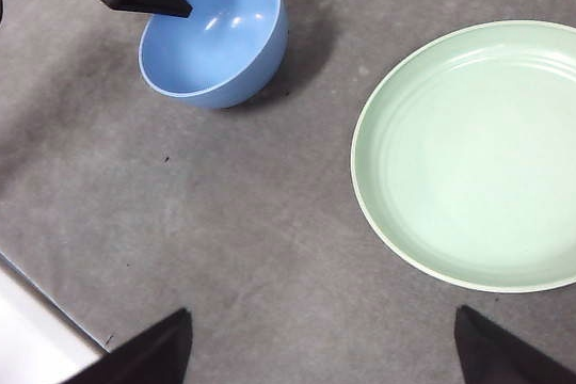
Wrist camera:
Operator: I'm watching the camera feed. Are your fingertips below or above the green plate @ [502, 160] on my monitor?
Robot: The fingertips appear below the green plate @ [502, 160] in the picture.
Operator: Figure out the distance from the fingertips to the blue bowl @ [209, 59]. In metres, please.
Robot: 0.378 metres, roughly.
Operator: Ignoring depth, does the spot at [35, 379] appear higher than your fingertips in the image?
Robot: No.
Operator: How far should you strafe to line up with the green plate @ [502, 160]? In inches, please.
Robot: Roughly 4.9 inches right for the green plate @ [502, 160].
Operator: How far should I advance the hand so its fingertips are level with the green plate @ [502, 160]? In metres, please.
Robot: Around 0.219 metres to go.
